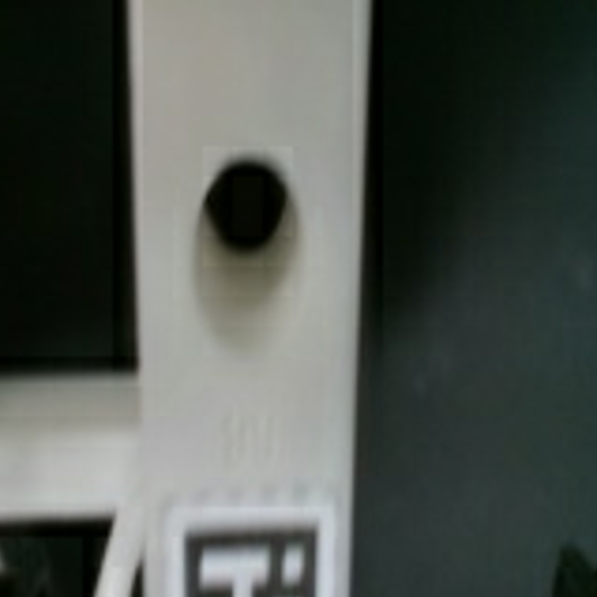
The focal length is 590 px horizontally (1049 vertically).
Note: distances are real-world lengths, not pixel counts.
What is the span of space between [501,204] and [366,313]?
31mm

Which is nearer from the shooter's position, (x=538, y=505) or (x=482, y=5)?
(x=482, y=5)

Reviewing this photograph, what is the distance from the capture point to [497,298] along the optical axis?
0.431 ft

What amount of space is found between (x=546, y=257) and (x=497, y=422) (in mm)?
23

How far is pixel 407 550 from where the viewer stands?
0.140 m

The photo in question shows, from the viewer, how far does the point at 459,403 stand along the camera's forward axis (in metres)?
0.135

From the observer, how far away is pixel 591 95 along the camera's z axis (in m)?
0.126

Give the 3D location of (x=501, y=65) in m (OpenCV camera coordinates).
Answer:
(0.041, -0.027, 0.122)

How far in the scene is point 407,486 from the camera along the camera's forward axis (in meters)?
0.137

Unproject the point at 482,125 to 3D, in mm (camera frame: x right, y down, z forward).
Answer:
(38, -20, 124)

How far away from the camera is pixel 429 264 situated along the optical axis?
0.129 m

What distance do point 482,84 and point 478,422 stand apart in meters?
0.043

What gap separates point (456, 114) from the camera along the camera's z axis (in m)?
0.123

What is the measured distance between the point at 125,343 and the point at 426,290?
6.5cm

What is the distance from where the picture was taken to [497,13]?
0.396 feet

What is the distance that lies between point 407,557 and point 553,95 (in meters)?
0.065

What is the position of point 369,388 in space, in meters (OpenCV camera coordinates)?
(0.016, 0.011, 0.132)

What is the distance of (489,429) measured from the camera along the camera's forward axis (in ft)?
0.449
